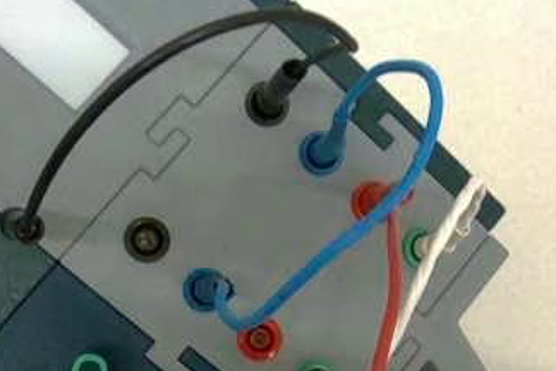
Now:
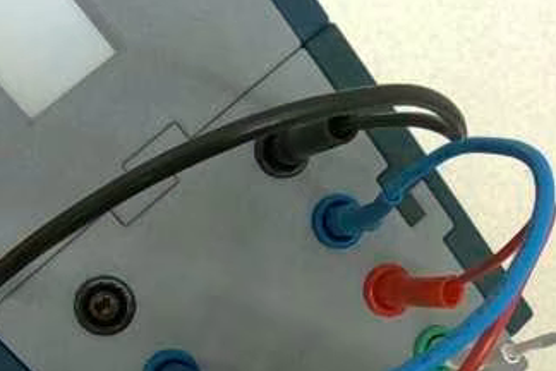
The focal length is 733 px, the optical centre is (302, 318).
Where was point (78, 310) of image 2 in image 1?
[127, 244]
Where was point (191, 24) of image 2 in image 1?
[182, 21]
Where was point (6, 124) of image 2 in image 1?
[57, 115]
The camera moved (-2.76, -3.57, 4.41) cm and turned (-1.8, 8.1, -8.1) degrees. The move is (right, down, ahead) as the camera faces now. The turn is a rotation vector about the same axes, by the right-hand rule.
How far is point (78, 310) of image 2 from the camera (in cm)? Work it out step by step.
Same point in image 1: (127, 244)
Lens distortion: small
With the camera's turn undone = (127, 244) rotated by (1.8, -8.1, 8.1) degrees = (27, 184)
Shift in y = 184 - 310 = -126 px
Pixels from centre = 184 - 318 = -134 px
Depth = (focal length × move down - pixels from centre × move ahead) / shift = (733 × (-3.57) - (-134) × 4.41) / (-126) = (-2616.81 - (-590.94)) / (-126) = -2025.87 / (-126) = 16.1 cm
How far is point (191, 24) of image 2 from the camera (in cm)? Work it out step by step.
Same point in image 1: (182, 21)
Lens distortion: small
With the camera's turn undone = (182, 21) rotated by (1.8, -8.1, 8.1) degrees = (118, -38)
Shift in x = 118 - 191 = -73 px
Pixels from centre = 118 - 302 = -184 px
Depth = (focal length × move right - pixels from centre × move ahead) / shift = (733 × (-2.76) - (-184) × 4.41) / (-73) = (-2023.08 - (-811.44)) / (-73) = -1211.64 / (-73) = 16.6 cm
